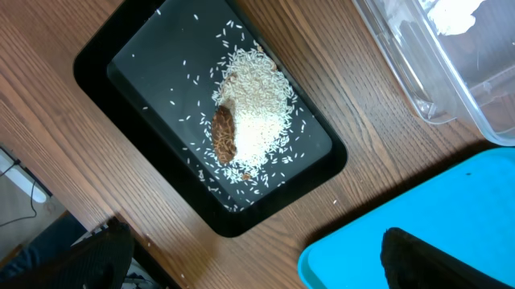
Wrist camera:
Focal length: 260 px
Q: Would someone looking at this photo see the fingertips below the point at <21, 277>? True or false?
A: False
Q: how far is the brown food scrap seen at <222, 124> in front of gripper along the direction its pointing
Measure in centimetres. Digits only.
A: 20.1
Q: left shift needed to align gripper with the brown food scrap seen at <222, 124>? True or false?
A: True
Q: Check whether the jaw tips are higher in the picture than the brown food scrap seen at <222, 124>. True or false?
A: False
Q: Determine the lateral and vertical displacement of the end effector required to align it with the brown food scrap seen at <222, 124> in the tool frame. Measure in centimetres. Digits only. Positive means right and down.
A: -4.0, 3.5
